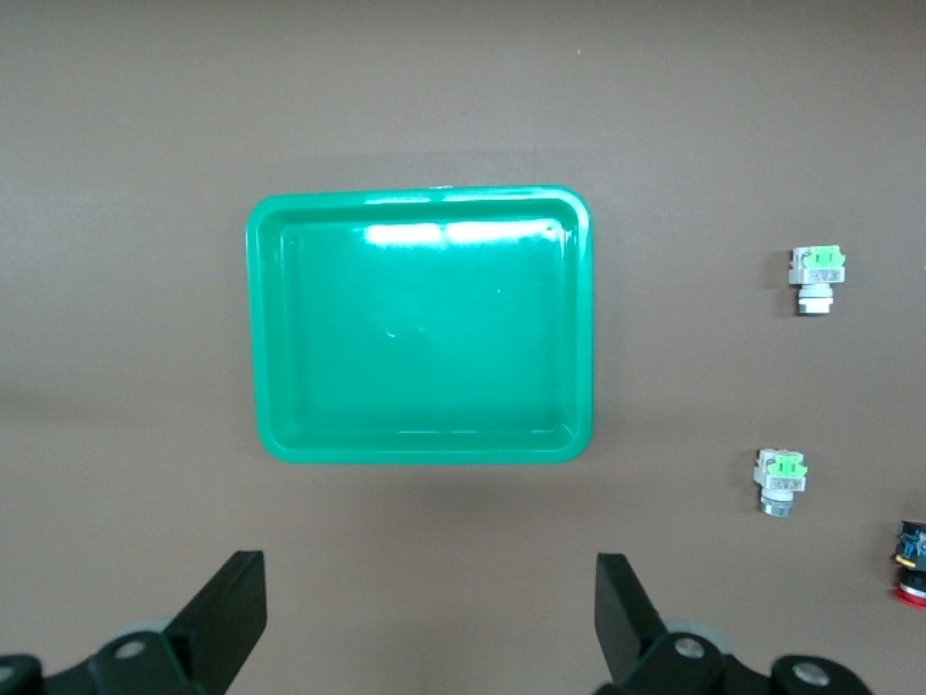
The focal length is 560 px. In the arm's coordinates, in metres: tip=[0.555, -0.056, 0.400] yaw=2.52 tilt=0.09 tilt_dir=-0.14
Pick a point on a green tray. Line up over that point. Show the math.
Green tray: pixel (423, 317)
Spot straight below the gripper: (488, 363)
Offset right in the image ≈ -0.065 m
Offset up in the image ≈ 0.047 m
Image right, in the arm's axes = (cos(yaw), sin(yaw)) = (cos(2.52), sin(2.52)) = (-0.813, 0.582)
Image up, in the arm's axes = (-sin(yaw), cos(yaw)) = (-0.582, -0.813)
Move = offset right * image right + offset up * image up = -0.065 * (-0.813, 0.582) + 0.047 * (-0.582, -0.813) = (0.025, -0.076) m
Target = tip + move = (0.555, -0.056) + (0.025, -0.076) = (0.580, -0.132) m
Distance to move = sqrt(0.025^2 + (-0.076)^2) = 0.080 m
Lined up before moving (within 0.02 m)? 0.080 >= 0.02, so no
